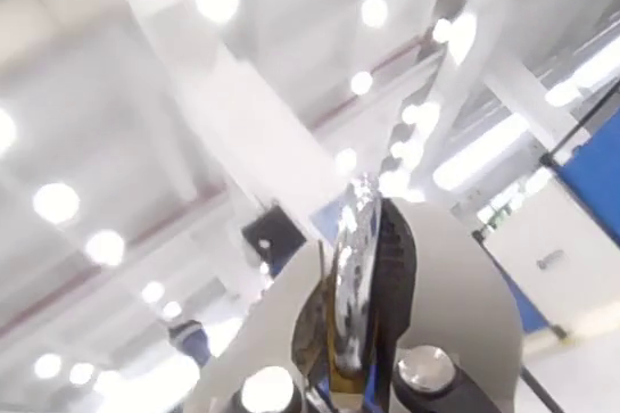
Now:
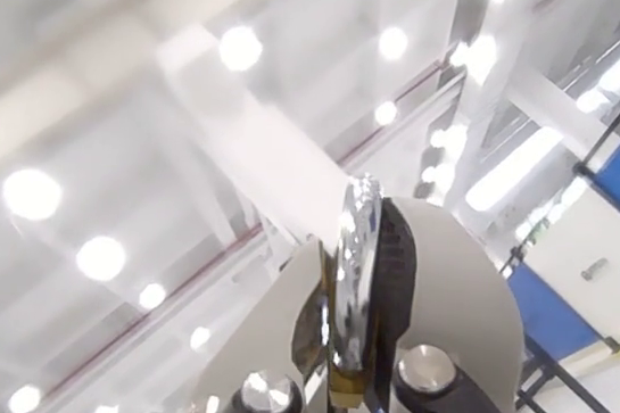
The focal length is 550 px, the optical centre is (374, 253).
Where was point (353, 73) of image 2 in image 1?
[331, 38]
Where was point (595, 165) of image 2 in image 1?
[561, 157]
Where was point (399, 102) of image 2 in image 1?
[376, 74]
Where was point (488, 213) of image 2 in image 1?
[453, 193]
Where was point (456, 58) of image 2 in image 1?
[438, 35]
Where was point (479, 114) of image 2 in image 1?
[453, 94]
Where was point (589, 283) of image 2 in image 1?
[543, 272]
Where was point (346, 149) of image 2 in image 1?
[318, 115]
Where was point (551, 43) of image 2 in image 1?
[531, 31]
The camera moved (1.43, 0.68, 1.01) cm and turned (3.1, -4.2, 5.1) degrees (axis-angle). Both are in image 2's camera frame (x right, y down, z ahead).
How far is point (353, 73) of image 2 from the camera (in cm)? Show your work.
Same point in image 1: (331, 38)
Lens distortion: small
Without the rotation = (331, 38) rotated by (-3.1, 4.2, -5.1) degrees = (355, 75)
Shift in x = 355 − 353 = 2 px, too small to triangulate
Depth ≈ 408.7 cm
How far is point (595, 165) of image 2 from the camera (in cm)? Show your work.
Same point in image 1: (561, 157)
Lens distortion: small
Without the rotation = (561, 157) rotated by (-3.1, 4.2, -5.1) degrees = (597, 167)
Shift in x = 597 − 595 = 2 px, too small to triangulate
Depth ≈ 332.2 cm
